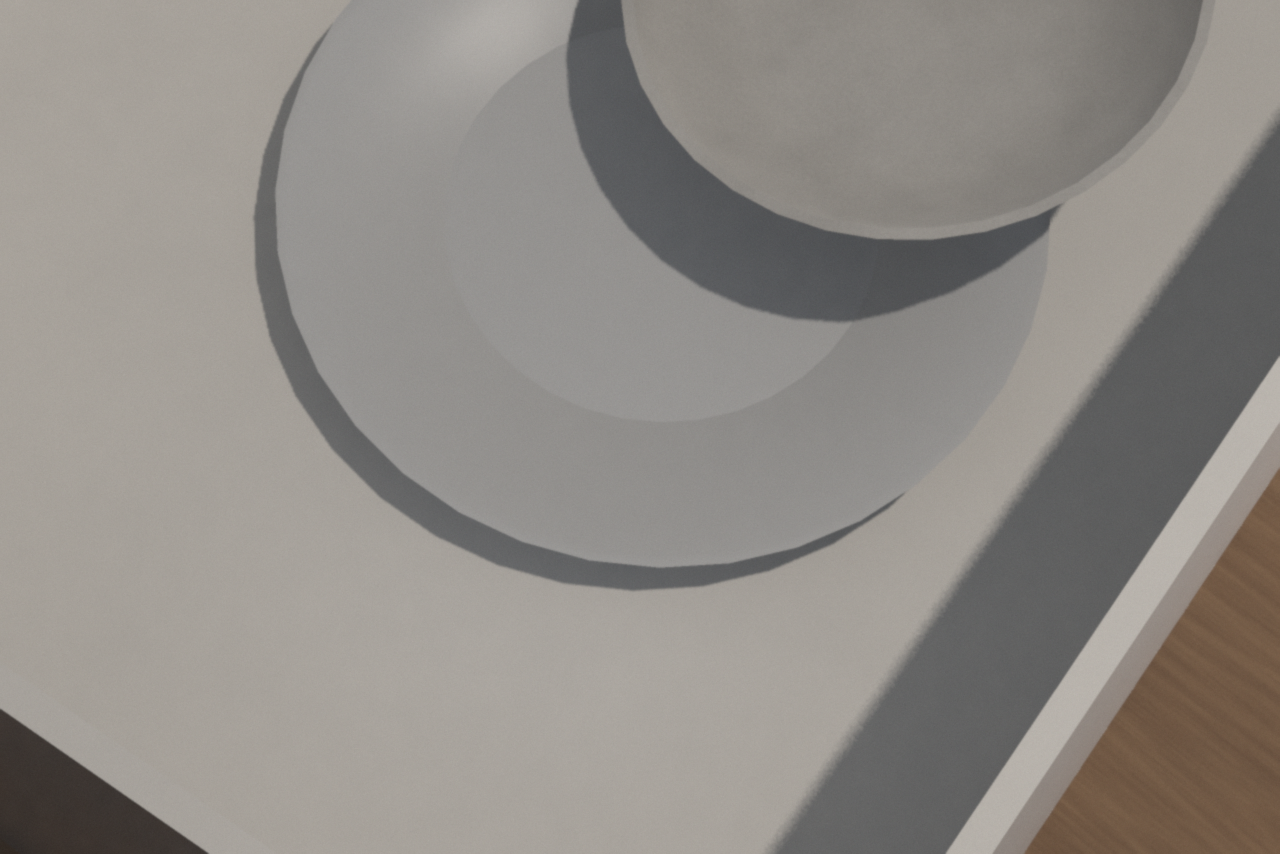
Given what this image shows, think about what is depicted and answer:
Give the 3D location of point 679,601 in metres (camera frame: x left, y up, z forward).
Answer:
(-0.010, -0.042, 0.861)

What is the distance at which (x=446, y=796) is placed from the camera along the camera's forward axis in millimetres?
842

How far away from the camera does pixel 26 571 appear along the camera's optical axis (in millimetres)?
860

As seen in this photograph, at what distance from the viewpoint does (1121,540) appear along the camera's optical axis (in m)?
0.87

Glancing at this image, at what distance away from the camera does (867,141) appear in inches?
34.71

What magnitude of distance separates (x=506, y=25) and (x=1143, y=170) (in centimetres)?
16.7

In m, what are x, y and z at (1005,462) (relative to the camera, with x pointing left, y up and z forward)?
(-0.090, -0.009, 0.876)

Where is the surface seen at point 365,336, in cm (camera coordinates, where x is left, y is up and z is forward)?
(6.7, 2.2, 87.0)

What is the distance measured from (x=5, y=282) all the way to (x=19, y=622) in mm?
90

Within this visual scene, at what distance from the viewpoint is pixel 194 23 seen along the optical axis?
35.97 inches

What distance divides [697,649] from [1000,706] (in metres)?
0.07

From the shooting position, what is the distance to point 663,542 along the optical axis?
0.85 metres

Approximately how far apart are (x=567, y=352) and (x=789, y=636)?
0.297ft

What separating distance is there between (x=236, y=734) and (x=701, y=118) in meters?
0.19

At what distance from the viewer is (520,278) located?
0.89m

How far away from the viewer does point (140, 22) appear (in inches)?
35.96

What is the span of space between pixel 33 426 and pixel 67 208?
5.9 centimetres

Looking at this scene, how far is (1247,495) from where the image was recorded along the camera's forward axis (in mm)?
787
